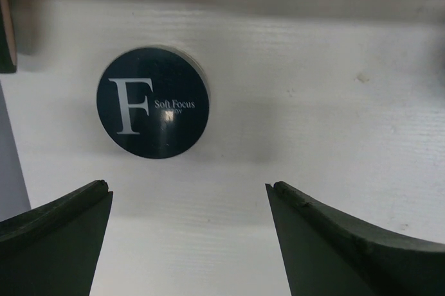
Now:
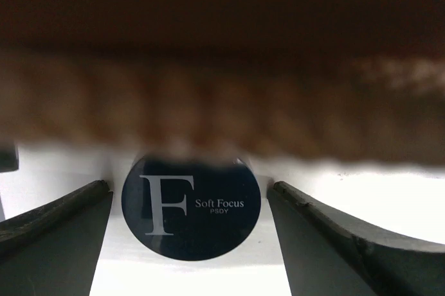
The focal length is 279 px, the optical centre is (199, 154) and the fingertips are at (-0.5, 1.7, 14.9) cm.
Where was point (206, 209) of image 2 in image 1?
[164, 109]
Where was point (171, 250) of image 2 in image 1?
[137, 147]
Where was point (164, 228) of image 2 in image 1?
[131, 127]
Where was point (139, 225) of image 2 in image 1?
[112, 125]
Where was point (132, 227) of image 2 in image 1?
[108, 129]
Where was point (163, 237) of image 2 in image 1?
[131, 135]
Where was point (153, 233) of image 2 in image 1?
[123, 132]
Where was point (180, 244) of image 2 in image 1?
[145, 142]
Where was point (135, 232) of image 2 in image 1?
[110, 133]
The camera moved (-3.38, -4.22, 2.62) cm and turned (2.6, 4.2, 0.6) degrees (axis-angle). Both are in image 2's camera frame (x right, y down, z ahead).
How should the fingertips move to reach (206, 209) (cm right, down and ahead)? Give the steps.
In image 1: (164, 109)
Lens distortion: small
Corrected for the turn = (164, 109) rotated by (-2.6, -4.2, -0.6) degrees = (143, 122)
Parallax in y = 122 - 209 = -87 px
Pixels from centre = 122 - 154 = -32 px
Depth = (focal length × move down - pixels from centre × move ahead) / parallax = (279 × (-4.22) - (-32) × 2.62) / (-87) = (-1177.38 - (-83.84)) / (-87) = -1093.54 / (-87) = 12.6 cm
Right of the camera = (x - centre x) × depth / focal length = (206 - 199) × 12.6 / 279 = 0.3 cm
Down from the camera = (y - centre y) × depth / focal length = (209 - 154) × 12.6 / 279 = 2.5 cm
Offset = (right, down, depth) - fingertips = (0.3, 2.5, 12.6) - (-0.5, 1.7, 14.9) = (0.8, 0.8, -2.3) cm
Between the fingers? maybe
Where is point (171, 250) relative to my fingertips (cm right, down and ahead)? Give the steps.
In image 1: (137, 147)
Lens distortion: small
Corrected for the turn = (137, 147) rotated by (-2.6, -4.2, -0.6) degrees = (115, 160)
Parallax in y = 160 - 250 = -90 px
Pixels from centre = 160 - 154 = 6 px
Depth = (focal length × move down - pixels from centre × move ahead) / parallax = (279 × (-4.22) - 6 × 2.62) / (-90) = (-1177.38 - 15.72) / (-90) = -1193.1 / (-90) = 13.3 cm
Right of the camera = (x - centre x) × depth / focal length = (171 - 199) × 13.3 / 279 = -1.3 cm
Down from the camera = (y - centre y) × depth / focal length = (250 - 154) × 13.3 / 279 = 4.6 cm
Offset = (right, down, depth) - fingertips = (-1.3, 4.6, 13.3) - (-0.5, 1.7, 14.9) = (-0.8, 2.9, -1.6) cm
Between the fingers? maybe
